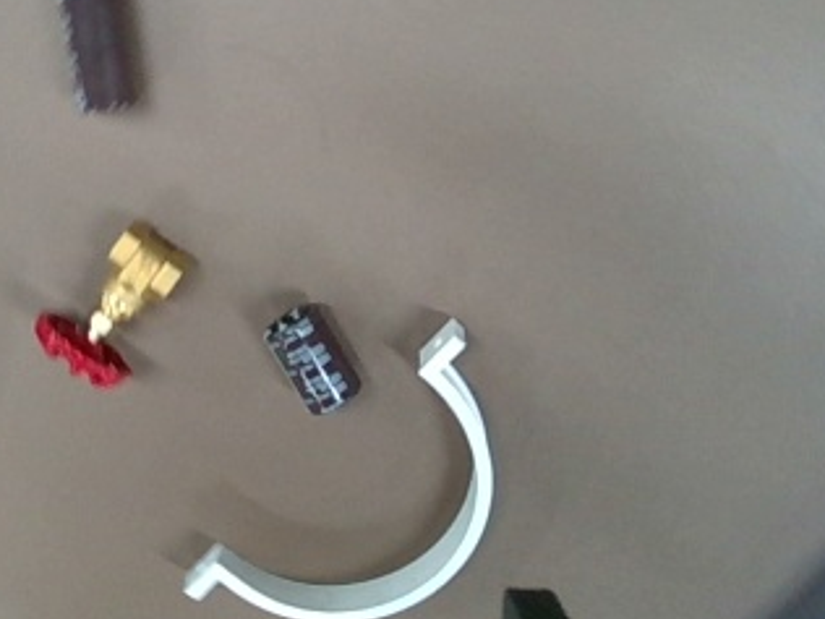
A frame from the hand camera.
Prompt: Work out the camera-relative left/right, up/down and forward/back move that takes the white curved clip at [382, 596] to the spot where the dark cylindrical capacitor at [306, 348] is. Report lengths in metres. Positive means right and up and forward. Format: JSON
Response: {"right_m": -0.041, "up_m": 0.132, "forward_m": -0.044}

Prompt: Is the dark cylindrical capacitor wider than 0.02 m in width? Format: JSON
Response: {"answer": true}

